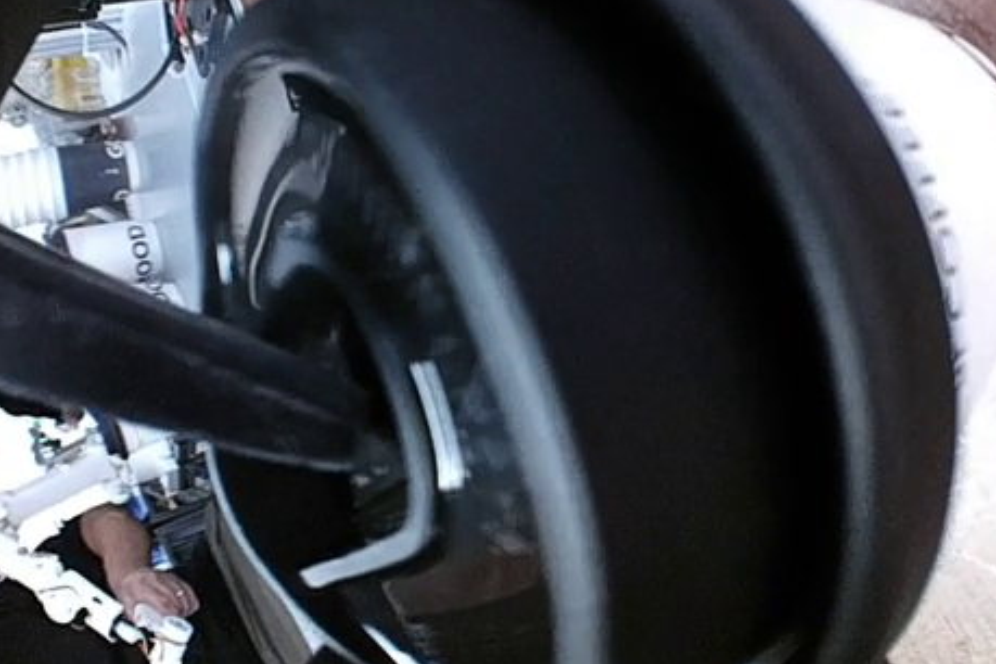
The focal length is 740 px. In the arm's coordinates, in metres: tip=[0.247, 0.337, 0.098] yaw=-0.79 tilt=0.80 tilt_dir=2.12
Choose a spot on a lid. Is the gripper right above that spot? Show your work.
Lid: at (747, 322)
Spot straight below the gripper: (880, 397)
Offset right in the picture: about 0.034 m, ignoring height (the point only appears left of the landing spot because of the viewpoint)
Offset up in the picture: about 0.060 m
Picture right, in the arm's axes = (cos(yaw), sin(yaw)) = (cos(-0.79), sin(-0.79)) = (0.704, -0.710)
Picture up, in the arm's axes = (-sin(yaw), cos(yaw)) = (0.710, 0.704)
Move = offset right * picture right + offset up * picture up = 0.034 * (0.704, -0.710) + 0.060 * (0.710, 0.704) = (0.067, 0.018) m
Target = tip + move = (0.247, 0.337) + (0.067, 0.018) = (0.314, 0.355) m
Length of the move = sqrt(0.067^2 + 0.018^2) = 0.069 m
Lined up (within 0.02 m)? 0.069 >= 0.02, so no
